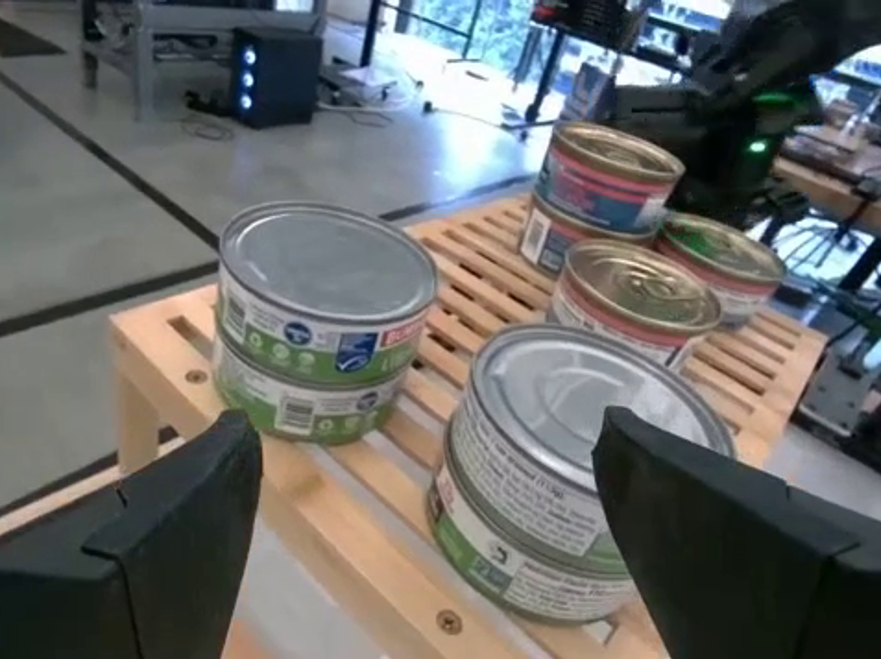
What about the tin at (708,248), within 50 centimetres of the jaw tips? yes
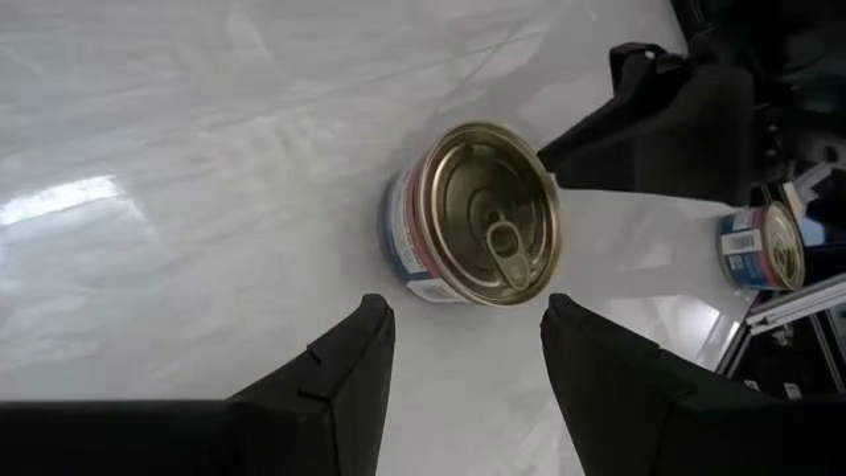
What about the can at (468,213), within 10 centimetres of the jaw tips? yes
